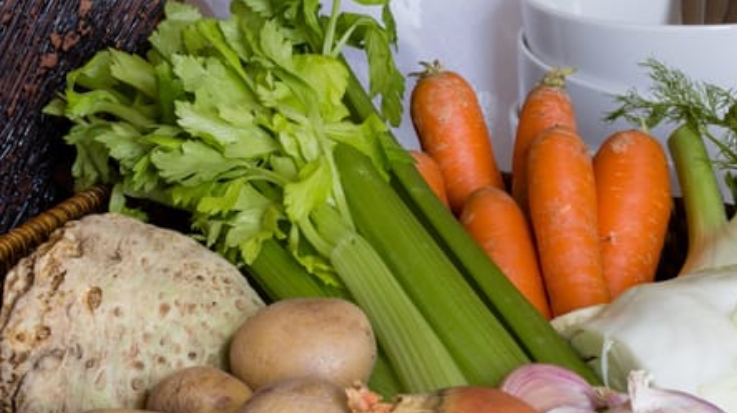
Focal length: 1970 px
Q: To pick up the orange carrot seen at column 565, row 219, how wide is it across?
Options: 6 cm | 9 cm | 14 cm | 4 cm
A: 4 cm
Q: what is distance of the orange carrot seen at column 565, row 219 to the camera
Options: 16 cm | 108 cm | 58 cm | 31 cm
A: 108 cm
